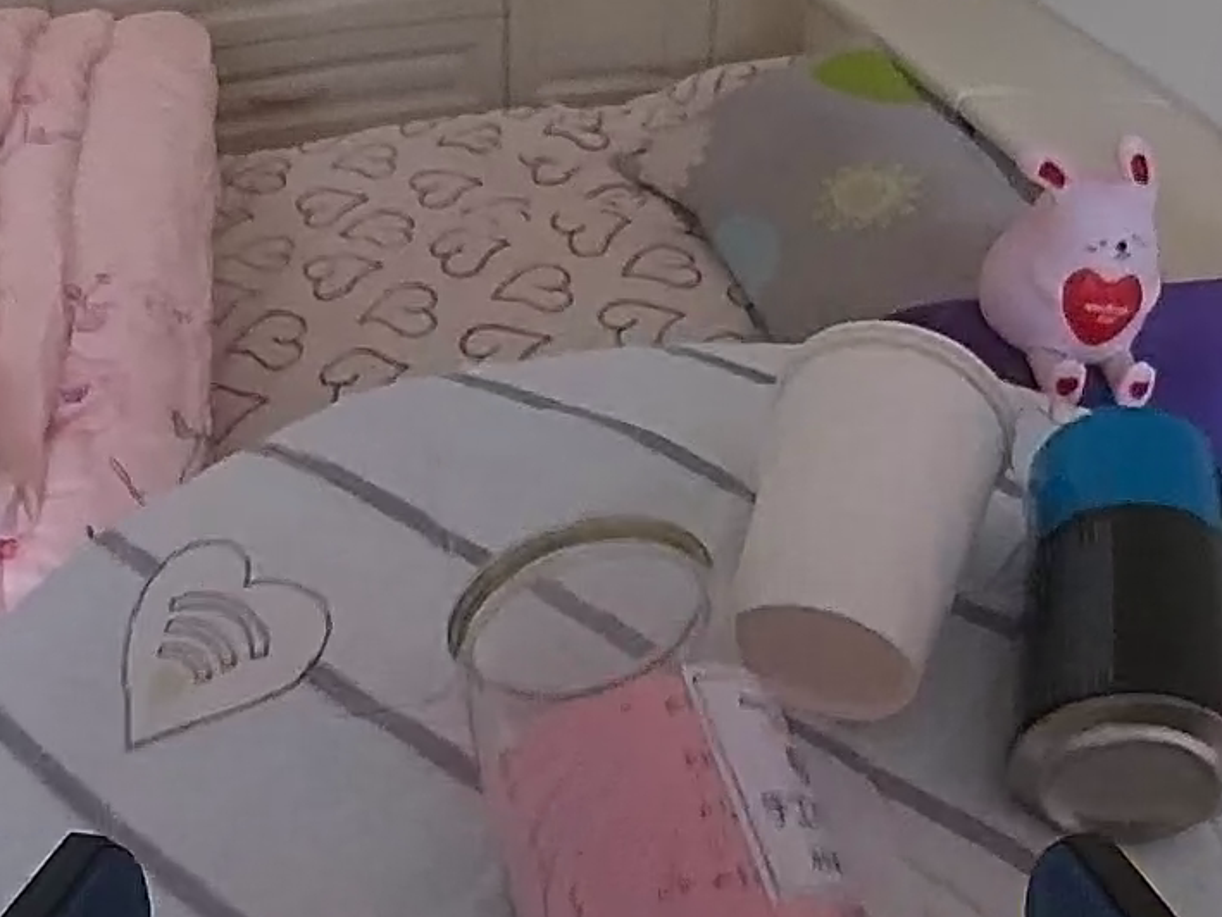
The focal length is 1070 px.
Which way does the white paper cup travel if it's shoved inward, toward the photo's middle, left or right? left
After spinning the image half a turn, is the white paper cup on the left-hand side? yes
